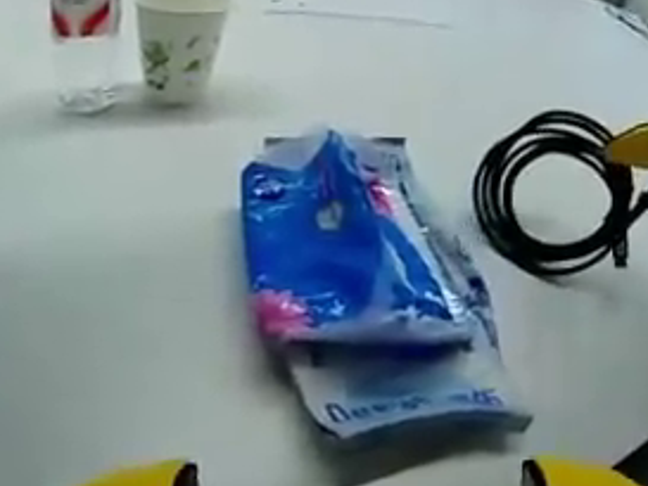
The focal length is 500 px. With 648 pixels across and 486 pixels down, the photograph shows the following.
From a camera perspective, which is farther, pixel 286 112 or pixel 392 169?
pixel 286 112

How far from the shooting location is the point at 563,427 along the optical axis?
229mm

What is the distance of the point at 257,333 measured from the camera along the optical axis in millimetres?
240

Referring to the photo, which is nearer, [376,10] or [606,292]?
[606,292]

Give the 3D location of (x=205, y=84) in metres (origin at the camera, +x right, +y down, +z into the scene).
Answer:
(-0.094, -0.124, 0.372)

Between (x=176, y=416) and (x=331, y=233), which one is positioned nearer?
(x=176, y=416)

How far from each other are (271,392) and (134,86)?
284mm

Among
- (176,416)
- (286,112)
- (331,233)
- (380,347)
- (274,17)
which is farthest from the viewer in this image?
(274,17)

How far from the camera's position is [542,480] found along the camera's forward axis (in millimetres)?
92

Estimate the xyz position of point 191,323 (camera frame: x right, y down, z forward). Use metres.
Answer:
(-0.065, 0.039, 0.236)

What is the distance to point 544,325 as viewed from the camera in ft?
0.92

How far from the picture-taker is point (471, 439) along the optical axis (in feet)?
0.71

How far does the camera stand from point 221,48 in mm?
454

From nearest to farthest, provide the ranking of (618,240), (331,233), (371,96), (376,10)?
(331,233) → (618,240) → (371,96) → (376,10)

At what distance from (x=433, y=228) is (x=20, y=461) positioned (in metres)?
0.26

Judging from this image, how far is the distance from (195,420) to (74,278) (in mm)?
101

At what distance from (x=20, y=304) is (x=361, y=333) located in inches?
6.72

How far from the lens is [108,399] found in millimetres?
198

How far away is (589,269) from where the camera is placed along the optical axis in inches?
12.90

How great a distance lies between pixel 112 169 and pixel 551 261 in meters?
0.30

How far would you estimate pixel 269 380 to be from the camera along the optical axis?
8.77 inches

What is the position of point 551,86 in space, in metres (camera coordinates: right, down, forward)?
(0.292, -0.205, 0.581)

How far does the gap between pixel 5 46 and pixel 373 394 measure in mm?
469
